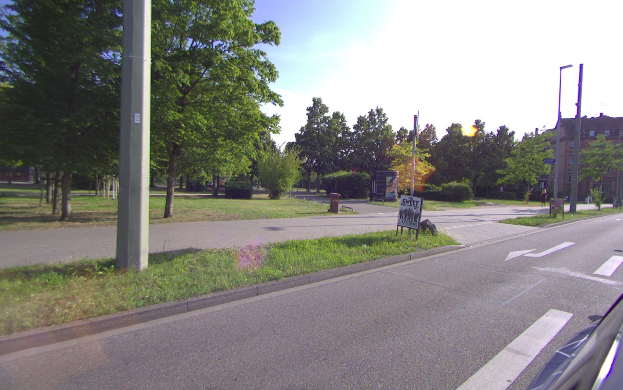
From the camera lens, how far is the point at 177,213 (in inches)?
506

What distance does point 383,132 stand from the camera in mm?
48020

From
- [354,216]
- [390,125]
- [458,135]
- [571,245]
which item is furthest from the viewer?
[390,125]

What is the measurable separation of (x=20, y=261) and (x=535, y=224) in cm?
1845

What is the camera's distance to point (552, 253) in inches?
314

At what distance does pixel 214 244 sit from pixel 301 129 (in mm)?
42199

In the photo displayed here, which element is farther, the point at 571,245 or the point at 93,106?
the point at 571,245

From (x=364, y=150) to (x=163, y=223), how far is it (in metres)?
48.9

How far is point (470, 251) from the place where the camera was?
8263 millimetres

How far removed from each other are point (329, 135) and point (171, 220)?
38067 mm

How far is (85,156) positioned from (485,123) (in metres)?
60.4

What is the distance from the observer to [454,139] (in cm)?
5650

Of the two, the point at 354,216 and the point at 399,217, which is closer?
the point at 399,217

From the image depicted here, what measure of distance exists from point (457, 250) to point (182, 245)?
22.0 feet

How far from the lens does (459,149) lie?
184 feet

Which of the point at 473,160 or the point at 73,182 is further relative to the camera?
the point at 473,160

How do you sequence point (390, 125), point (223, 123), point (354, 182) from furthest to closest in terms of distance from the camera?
point (390, 125)
point (354, 182)
point (223, 123)

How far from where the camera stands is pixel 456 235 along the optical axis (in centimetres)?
1052

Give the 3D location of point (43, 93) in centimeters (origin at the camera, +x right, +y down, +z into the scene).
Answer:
(-667, -239, 815)

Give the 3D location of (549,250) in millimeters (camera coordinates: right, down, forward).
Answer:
(6304, 1469, 8384)

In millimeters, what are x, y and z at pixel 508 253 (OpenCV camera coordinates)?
(4970, 1472, 7941)

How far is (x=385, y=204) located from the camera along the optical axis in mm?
22915

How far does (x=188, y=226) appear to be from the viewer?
919cm
